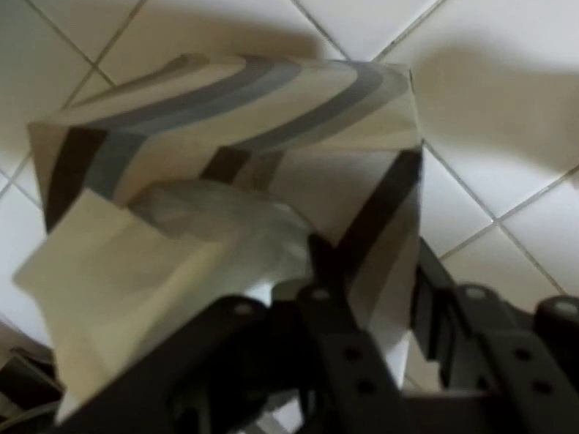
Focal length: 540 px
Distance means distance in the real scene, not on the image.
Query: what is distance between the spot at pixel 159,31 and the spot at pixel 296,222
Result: ~195 millimetres
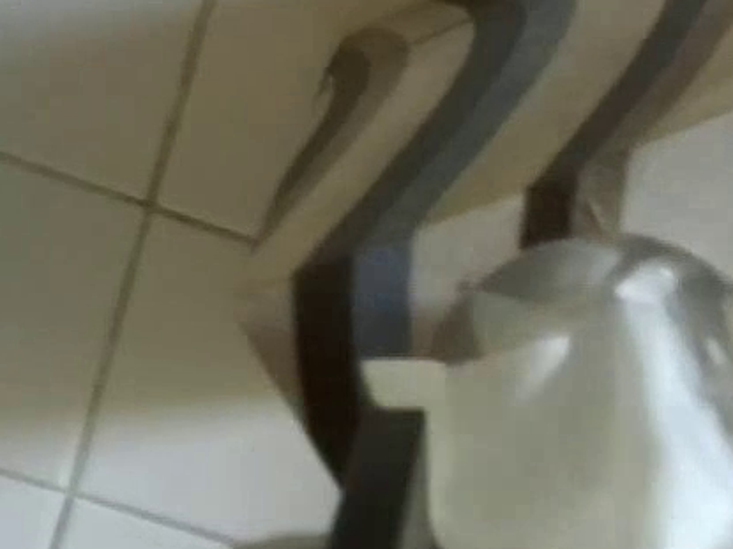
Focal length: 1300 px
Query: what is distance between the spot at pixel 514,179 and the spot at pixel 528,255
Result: ~13 millimetres
